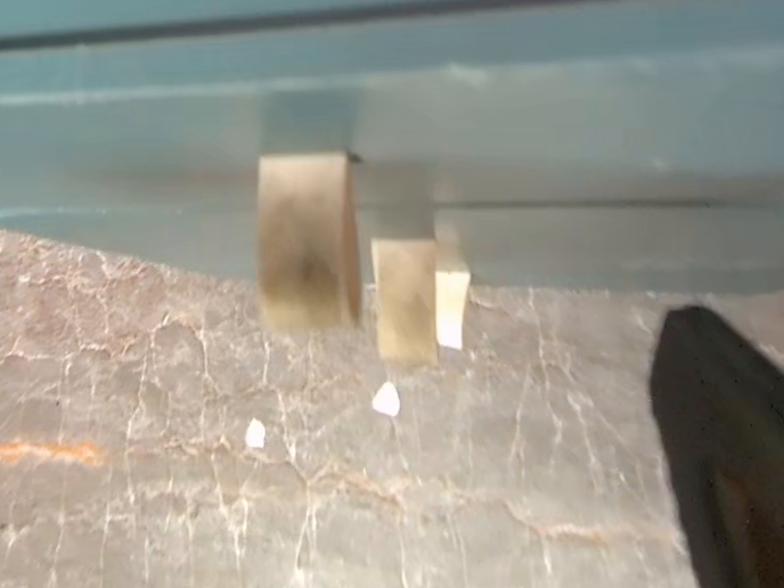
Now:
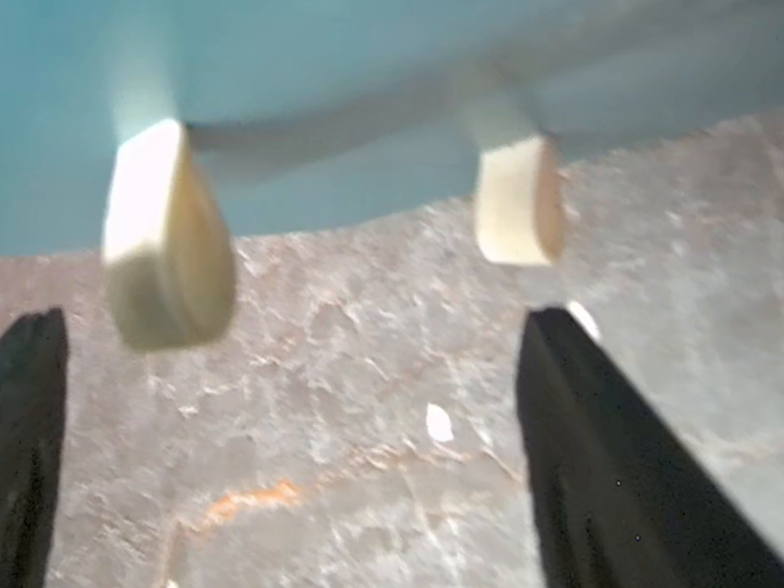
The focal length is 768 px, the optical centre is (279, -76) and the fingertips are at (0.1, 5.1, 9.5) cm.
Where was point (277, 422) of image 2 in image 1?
[95, 397]
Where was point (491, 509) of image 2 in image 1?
[281, 499]
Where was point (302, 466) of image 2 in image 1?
[111, 437]
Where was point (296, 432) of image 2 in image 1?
[114, 410]
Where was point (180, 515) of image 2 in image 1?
out of view
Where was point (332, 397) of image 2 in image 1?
[160, 392]
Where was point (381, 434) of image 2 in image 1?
[200, 430]
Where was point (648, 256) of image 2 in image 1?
[448, 372]
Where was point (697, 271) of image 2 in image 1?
[475, 390]
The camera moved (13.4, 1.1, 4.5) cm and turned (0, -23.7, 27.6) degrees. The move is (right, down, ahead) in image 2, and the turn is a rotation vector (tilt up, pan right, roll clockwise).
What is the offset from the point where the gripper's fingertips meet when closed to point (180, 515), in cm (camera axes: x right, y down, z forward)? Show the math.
Match in image 1: out of view, so can't triangulate
Depth by eye ≈ 26.9 cm
Right of the camera ≈ -3.5 cm
Down from the camera ≈ 19.4 cm
From the fingertips = (right, down, depth) - fingertips = (-3.5, 19.4, 26.9) - (0.1, 5.1, 9.5) = (-3.6, 14.3, 17.4) cm
Would closing now pinch that exact spot? no
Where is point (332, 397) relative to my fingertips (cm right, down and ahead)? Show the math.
Match in image 1: (160, 392)
Lens distortion: small
Corrected for the turn = (160, 392) rotated by (0, 23.7, -27.6) degrees = (727, 354)
Shift in x = 727 - 332 = 395 px
Pixels from centre = 727 - 279 = 448 px
Depth = (focal length × move right - pixels from centre × move ahead) / shift = (768 × 13.4 - 448 × 4.5) / 395 = (10291.2 - 2016) / 395 = 8275.2 / 395 = 20.9 cm
Right of the camera ≈ 1.5 cm
Down from the camera ≈ 12.0 cm
From the fingertips = (right, down, depth) - fingertips = (1.5, 12.0, 20.9) - (0.1, 5.1, 9.5) = (1.4, 6.9, 11.4) cm
Would closing now pinch that exact spot? no
